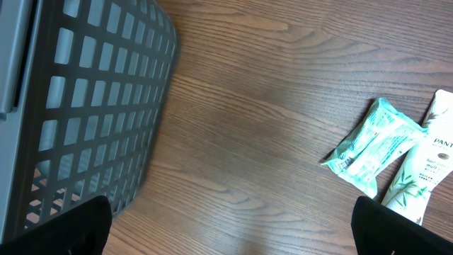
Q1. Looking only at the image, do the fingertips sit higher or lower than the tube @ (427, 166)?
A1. lower

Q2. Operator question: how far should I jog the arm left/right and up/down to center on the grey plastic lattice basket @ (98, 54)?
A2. 11.6 cm to the left, 4.2 cm up

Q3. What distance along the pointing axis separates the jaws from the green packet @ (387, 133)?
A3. 20.5 cm

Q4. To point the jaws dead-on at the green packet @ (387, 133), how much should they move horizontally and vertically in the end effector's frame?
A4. 21.8 cm to the right, 7.0 cm down

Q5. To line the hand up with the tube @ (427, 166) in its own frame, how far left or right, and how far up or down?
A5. 27.5 cm to the right, 11.3 cm down

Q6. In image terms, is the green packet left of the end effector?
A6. no

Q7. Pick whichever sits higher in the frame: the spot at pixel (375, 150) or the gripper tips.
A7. the spot at pixel (375, 150)

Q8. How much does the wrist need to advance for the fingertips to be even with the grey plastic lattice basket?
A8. 14.2 cm

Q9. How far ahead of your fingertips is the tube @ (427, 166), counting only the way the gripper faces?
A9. 18.7 cm

